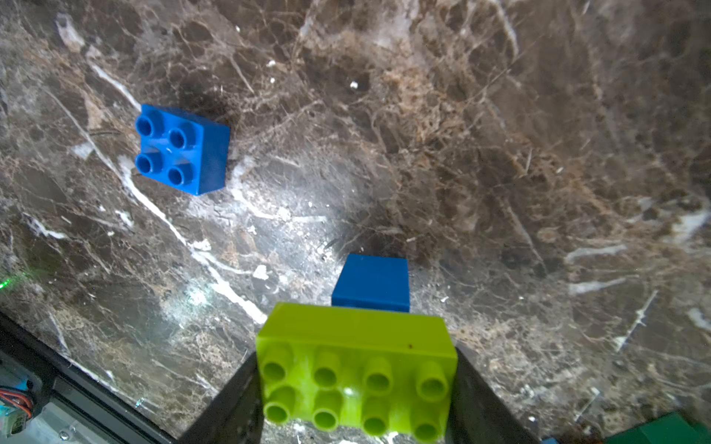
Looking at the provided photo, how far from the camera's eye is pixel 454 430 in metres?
0.080

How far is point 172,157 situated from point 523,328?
0.194 m

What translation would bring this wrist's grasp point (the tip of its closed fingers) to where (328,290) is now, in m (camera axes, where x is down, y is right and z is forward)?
(-0.012, -0.016, 0.051)

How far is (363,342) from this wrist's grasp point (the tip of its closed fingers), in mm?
23

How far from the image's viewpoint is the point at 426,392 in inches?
2.97

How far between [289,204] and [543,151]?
0.122 meters

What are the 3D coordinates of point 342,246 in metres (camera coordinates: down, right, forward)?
(0.013, -0.006, 0.136)

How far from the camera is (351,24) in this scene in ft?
0.349

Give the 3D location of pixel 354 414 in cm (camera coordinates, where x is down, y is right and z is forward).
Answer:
(5.9, 0.0, 8.1)

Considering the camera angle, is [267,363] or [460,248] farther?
[460,248]

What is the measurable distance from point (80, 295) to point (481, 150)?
283 millimetres

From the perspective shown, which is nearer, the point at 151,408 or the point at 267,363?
the point at 267,363

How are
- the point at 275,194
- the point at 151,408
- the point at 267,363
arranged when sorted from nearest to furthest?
the point at 267,363, the point at 275,194, the point at 151,408

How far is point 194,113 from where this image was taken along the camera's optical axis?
0.129 m

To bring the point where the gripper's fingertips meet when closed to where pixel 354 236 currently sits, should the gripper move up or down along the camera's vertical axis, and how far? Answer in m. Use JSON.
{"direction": "up", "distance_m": 0.043}

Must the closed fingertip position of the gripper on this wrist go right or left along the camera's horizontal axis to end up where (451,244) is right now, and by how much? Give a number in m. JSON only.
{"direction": "right", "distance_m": 0.049}

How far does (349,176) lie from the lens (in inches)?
4.92

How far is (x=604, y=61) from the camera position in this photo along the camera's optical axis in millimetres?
96

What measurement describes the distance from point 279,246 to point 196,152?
0.060 metres

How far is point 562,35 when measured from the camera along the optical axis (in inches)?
3.76

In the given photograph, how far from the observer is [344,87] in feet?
0.373

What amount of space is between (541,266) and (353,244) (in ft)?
0.305

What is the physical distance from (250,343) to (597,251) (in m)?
0.200

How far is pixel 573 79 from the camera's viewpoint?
9.9cm

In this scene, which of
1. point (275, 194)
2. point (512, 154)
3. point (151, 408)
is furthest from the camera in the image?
point (151, 408)

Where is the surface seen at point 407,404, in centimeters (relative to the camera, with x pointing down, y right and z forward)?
(5.4, 1.7, 7.9)

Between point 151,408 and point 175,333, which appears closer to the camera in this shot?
point 175,333
